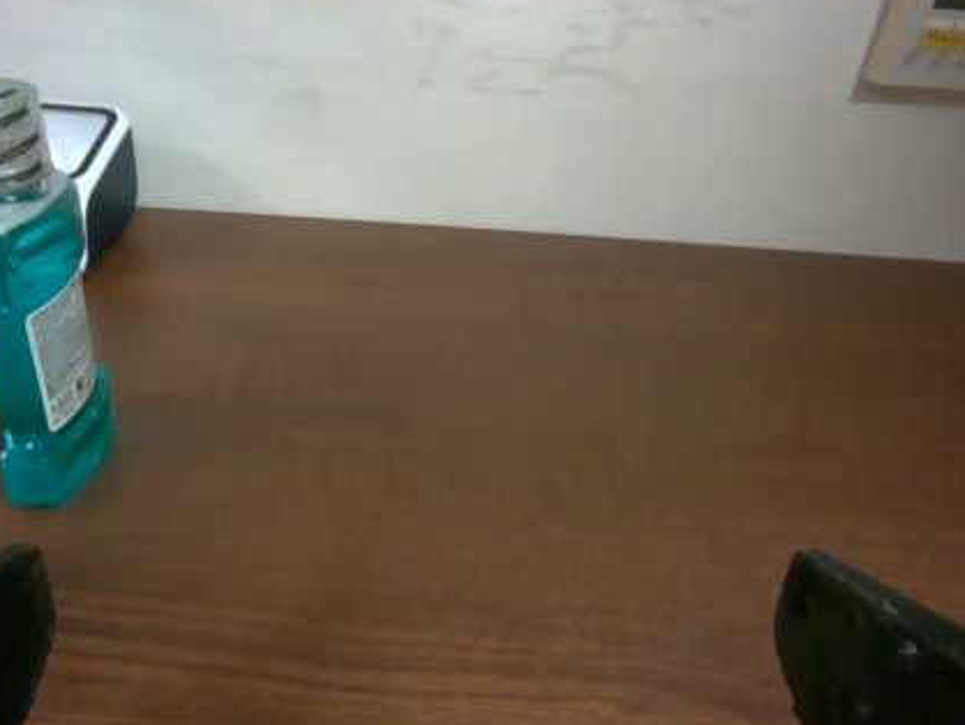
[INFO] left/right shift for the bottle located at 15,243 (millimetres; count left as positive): +146
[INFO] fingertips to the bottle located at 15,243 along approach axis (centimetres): 18.4
